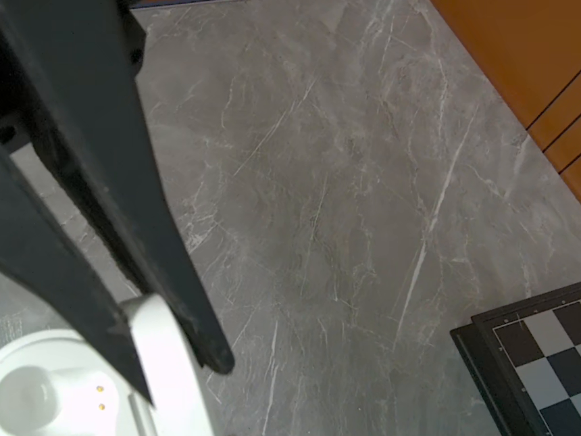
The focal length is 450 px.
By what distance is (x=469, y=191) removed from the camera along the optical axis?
58.0 centimetres

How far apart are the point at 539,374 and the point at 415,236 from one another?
0.558 ft

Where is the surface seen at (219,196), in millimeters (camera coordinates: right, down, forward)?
(-80, -20, 489)

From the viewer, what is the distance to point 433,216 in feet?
1.791

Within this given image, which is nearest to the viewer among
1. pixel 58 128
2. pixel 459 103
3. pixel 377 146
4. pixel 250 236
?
pixel 58 128

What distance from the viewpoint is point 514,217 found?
576 millimetres

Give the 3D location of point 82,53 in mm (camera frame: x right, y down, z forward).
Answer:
(-33, -24, 69)

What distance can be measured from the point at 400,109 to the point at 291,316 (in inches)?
12.71

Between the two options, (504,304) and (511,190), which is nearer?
(504,304)

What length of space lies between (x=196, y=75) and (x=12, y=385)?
52.9 cm

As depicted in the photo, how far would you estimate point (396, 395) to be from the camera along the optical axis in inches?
16.60

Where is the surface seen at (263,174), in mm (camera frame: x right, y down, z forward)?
(-35, -44, 519)

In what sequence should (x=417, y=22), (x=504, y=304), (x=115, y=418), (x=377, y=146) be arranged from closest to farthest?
(x=115, y=418) < (x=504, y=304) < (x=377, y=146) < (x=417, y=22)

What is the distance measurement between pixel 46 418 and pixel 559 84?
0.706 m

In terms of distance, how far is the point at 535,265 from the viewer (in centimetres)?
54.5

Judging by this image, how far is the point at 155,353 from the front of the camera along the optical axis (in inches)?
2.94

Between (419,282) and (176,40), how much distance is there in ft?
1.348

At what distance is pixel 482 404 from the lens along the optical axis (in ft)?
1.441

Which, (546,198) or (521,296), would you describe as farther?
(546,198)

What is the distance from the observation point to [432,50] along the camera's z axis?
28.00 inches

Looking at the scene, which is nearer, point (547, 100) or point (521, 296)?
point (521, 296)

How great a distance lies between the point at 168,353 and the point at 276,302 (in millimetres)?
369

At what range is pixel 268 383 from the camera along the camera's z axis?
0.396 metres
